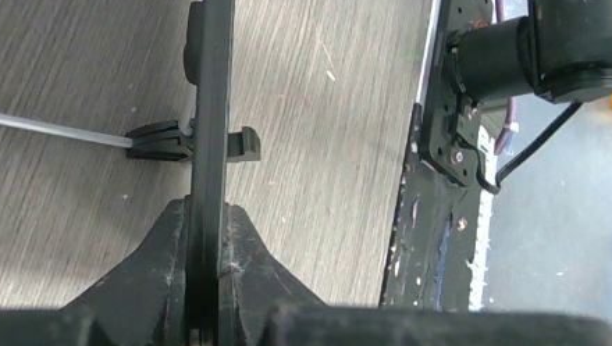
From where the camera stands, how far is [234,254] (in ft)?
0.339

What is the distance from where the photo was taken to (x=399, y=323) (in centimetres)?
3.6

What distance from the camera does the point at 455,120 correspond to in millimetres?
518

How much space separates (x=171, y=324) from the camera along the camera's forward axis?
0.238 ft

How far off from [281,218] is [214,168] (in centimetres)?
26.8

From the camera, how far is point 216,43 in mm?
104

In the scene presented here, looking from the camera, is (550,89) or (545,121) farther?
(545,121)

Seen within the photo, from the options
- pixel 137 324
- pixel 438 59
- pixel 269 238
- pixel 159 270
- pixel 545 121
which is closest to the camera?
pixel 137 324

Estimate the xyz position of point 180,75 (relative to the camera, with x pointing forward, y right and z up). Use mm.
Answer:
(320, -69, 53)

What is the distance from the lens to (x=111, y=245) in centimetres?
27.9

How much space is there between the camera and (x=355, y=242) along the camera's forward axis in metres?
0.421

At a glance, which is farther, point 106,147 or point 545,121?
point 545,121

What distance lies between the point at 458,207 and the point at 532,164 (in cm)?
16.1

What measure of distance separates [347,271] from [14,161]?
0.235 m

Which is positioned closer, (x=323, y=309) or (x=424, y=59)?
(x=323, y=309)

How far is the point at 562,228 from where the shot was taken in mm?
684

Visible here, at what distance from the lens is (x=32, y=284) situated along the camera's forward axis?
9.78 inches

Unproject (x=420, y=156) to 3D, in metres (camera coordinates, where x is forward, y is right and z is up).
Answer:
(0.489, 0.087, 0.014)

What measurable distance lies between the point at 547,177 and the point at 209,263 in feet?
2.064

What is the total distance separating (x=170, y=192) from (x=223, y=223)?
0.210 m

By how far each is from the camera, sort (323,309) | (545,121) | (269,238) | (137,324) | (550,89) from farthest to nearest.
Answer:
1. (545,121)
2. (550,89)
3. (269,238)
4. (137,324)
5. (323,309)

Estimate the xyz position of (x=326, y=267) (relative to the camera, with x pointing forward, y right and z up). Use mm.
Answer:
(396, 11, -60)

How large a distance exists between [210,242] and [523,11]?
649 millimetres
